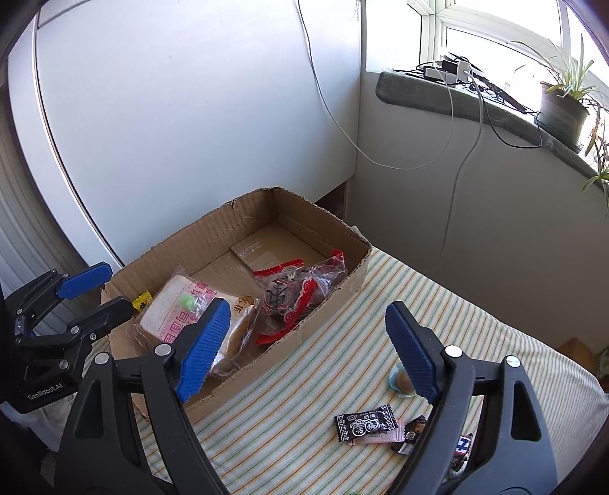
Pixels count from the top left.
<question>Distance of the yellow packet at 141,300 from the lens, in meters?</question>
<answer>0.224 m</answer>
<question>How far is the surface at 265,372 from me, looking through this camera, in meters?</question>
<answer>0.189 m</answer>
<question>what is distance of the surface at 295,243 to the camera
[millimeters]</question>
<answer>305 mm</answer>
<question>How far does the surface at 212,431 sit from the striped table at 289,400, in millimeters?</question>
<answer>80 mm</answer>
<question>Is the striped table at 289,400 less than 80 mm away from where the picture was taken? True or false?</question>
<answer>false</answer>
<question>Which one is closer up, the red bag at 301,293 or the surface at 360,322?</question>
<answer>the red bag at 301,293</answer>
